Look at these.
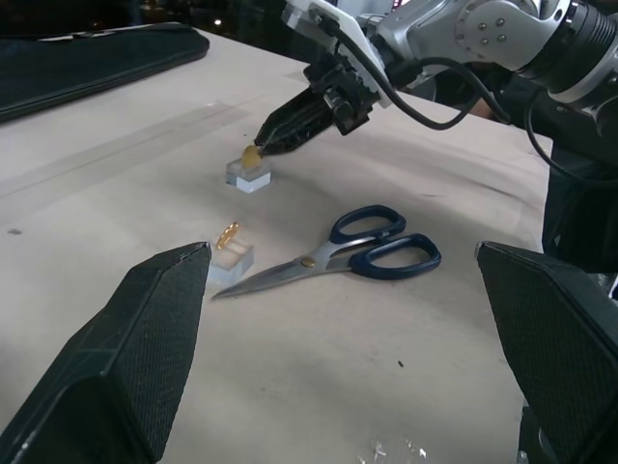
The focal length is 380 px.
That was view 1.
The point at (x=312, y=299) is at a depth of twenty-five centimetres.
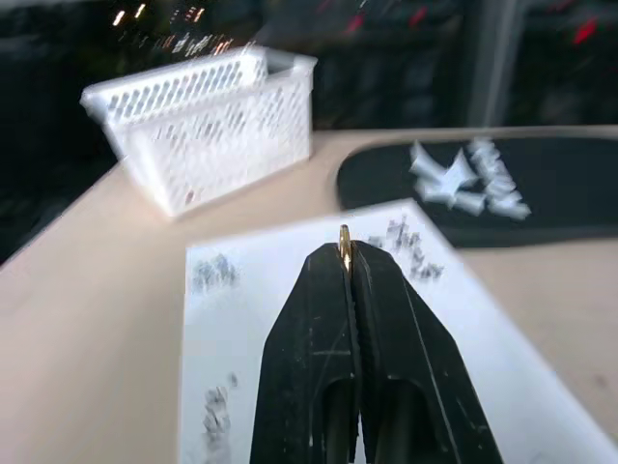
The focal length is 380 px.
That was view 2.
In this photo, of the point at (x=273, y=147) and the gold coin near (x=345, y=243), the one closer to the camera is the gold coin near (x=345, y=243).
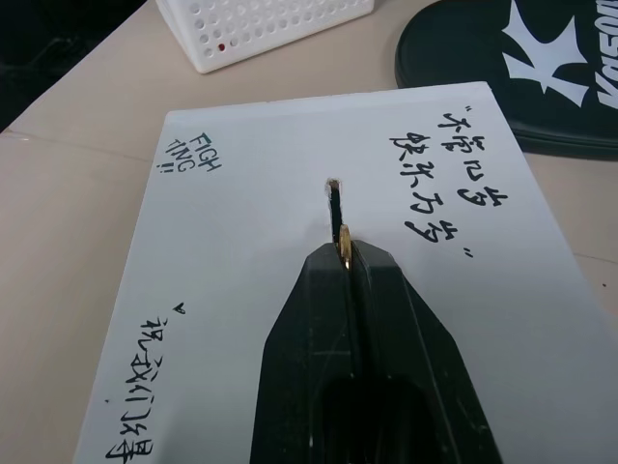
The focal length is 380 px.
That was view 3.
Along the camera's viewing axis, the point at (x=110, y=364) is ten centimetres out.
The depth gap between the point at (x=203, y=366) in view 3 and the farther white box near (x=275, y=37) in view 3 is twenty-seven centimetres.
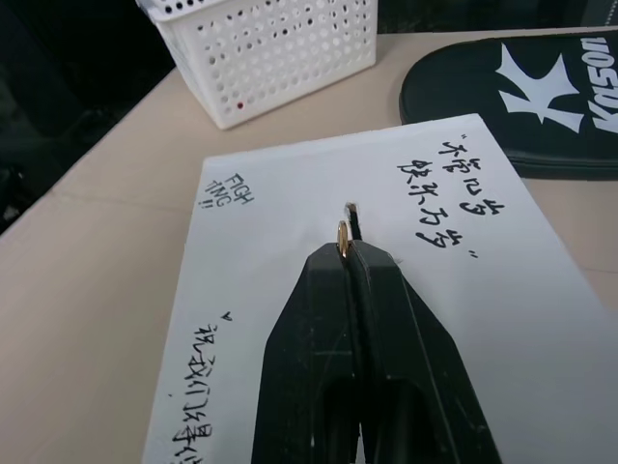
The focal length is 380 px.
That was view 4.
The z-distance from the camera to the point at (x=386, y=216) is twelve centimetres.
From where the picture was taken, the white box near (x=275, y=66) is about thirty-two centimetres away.
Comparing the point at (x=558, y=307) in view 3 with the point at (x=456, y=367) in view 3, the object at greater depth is the point at (x=558, y=307) in view 3.
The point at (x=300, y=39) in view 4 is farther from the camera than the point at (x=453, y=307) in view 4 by twenty-one centimetres.
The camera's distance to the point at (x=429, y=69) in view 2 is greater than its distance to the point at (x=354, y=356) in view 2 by eighty-two centimetres.
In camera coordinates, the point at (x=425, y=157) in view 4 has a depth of fourteen centimetres.
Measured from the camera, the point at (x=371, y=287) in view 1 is twenty-seven centimetres away.
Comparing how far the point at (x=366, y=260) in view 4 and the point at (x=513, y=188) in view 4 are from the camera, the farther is the point at (x=513, y=188) in view 4.
